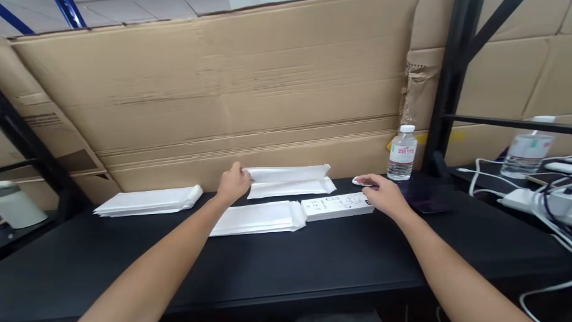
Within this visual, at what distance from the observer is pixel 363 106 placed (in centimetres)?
56.0

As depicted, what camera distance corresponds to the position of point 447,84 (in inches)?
19.47

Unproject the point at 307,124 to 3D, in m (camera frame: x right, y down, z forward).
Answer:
(0.065, -0.144, 0.574)

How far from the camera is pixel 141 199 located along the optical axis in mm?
550

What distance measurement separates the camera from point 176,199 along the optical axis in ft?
1.774

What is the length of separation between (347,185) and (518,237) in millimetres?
357

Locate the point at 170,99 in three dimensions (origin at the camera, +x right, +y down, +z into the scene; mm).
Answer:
(-316, -221, 508)

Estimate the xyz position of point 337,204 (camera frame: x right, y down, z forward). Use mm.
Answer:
(118, 132, 449)

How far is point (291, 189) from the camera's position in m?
0.574

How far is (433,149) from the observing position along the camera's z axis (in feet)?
1.957

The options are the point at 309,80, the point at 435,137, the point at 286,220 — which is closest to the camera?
the point at 286,220

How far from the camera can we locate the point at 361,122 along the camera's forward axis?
57.9cm

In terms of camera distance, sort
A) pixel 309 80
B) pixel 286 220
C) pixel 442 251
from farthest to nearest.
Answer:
1. pixel 309 80
2. pixel 286 220
3. pixel 442 251

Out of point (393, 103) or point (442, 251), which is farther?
point (393, 103)

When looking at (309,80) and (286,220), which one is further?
(309,80)

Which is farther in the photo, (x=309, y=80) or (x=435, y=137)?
(x=435, y=137)

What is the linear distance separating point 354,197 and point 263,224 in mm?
227

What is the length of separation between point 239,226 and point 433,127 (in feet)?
2.088

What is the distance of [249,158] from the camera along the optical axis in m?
0.601

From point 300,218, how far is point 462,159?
625 millimetres

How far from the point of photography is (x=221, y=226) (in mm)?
427

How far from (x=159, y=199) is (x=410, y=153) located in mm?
732

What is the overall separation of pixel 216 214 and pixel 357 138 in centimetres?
47.7
